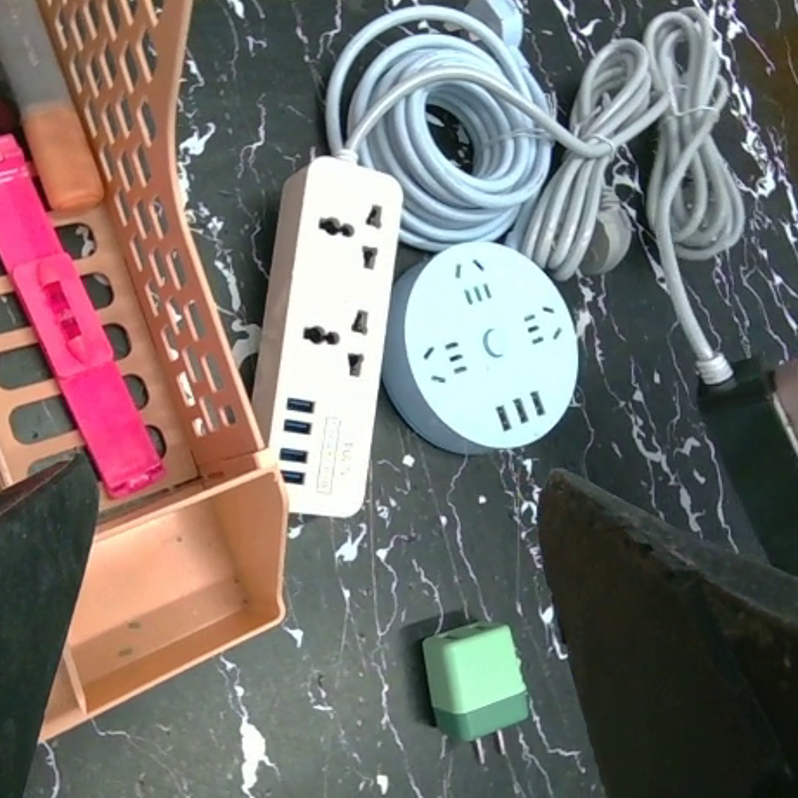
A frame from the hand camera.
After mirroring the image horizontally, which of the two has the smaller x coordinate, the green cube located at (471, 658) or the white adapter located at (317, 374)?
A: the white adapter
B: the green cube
B
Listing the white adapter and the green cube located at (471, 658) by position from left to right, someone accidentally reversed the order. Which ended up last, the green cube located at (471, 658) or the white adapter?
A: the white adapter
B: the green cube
A
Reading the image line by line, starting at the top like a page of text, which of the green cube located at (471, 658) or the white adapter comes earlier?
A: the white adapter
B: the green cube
A
